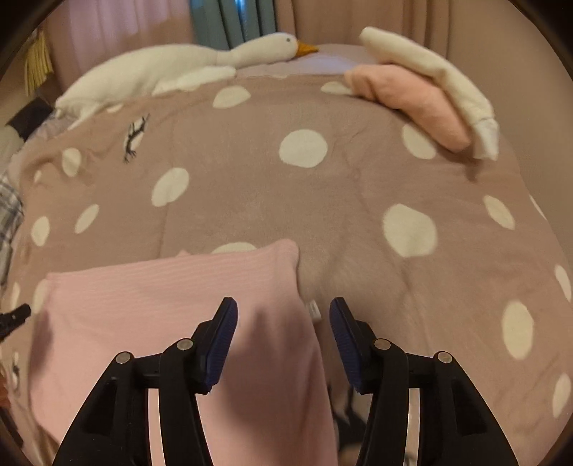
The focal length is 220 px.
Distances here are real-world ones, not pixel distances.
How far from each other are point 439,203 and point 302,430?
0.291 meters

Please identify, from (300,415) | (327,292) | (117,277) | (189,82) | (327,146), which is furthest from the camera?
(189,82)

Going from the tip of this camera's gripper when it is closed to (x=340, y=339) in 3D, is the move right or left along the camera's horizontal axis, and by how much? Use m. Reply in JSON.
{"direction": "right", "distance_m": 0.025}

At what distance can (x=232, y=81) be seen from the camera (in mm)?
342

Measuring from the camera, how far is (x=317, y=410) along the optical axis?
133 millimetres

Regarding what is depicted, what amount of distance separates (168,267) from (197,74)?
503 mm

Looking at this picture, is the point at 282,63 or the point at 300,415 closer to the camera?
the point at 300,415

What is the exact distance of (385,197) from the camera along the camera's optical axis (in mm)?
243

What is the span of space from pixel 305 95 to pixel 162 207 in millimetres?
297

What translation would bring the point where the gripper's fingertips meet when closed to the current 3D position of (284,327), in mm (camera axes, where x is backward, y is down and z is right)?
(-42, 29, -2)

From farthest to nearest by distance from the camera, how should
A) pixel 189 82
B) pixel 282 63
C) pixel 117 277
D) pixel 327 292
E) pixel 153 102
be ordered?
pixel 282 63 > pixel 189 82 > pixel 153 102 > pixel 117 277 > pixel 327 292

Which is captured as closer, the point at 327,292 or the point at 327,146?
the point at 327,292

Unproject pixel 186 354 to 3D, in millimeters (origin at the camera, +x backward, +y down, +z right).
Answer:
(-71, 41, -38)

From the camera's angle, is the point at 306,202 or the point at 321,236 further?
the point at 306,202

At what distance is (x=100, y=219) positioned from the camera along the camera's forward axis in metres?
0.277

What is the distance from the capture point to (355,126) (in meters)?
0.287

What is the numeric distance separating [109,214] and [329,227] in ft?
1.128

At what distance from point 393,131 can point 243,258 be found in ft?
0.958

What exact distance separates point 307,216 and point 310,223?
1.1 centimetres

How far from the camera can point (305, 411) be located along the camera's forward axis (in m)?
0.133

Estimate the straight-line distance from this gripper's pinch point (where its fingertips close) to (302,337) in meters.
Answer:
0.052

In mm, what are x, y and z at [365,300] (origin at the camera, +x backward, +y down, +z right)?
(-180, 47, 69)

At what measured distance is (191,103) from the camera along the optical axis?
1.038 feet

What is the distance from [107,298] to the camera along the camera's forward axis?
19.6 cm

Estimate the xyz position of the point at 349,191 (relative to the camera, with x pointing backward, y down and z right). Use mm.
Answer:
(-251, -66, 76)

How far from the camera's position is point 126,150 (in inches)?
12.54

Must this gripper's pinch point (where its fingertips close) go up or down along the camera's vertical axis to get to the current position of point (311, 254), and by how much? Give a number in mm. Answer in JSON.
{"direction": "up", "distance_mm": 29}
